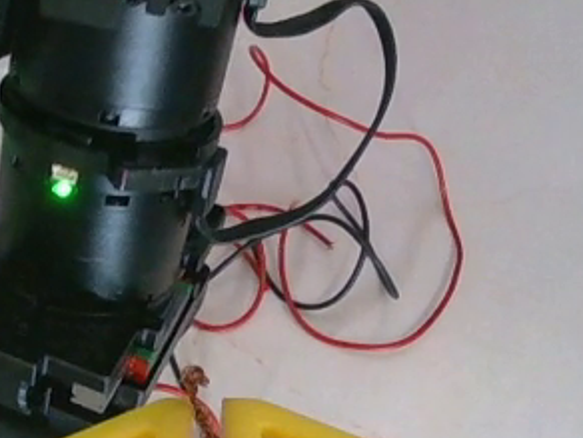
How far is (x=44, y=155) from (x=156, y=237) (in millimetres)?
38

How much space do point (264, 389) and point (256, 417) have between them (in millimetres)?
329

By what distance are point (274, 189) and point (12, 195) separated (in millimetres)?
278

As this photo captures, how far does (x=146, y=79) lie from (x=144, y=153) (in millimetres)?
21

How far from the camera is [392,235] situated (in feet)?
1.514

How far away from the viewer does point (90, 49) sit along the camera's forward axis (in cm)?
17.0

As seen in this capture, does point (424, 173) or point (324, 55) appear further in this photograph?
point (324, 55)

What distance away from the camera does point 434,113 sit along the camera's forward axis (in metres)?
0.510

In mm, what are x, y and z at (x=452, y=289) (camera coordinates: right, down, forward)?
(85, 36, 438)

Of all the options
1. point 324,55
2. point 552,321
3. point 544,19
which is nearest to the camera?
point 552,321

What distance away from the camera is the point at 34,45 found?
177mm

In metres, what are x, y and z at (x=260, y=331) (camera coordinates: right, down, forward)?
(-0.017, 0.059, 0.424)

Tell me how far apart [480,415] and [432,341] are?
0.139 feet

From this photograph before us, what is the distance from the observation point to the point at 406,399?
0.415 meters

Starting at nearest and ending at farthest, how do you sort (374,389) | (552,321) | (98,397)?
(98,397)
(374,389)
(552,321)

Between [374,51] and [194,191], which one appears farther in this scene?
[374,51]

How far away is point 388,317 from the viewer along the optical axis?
0.436m

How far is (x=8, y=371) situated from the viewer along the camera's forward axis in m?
0.196

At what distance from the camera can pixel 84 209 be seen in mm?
193

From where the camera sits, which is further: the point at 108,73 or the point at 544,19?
the point at 544,19

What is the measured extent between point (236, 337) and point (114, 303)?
0.213 metres

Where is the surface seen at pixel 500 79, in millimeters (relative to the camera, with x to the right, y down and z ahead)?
(136, -93, 530)

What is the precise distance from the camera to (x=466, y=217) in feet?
1.551
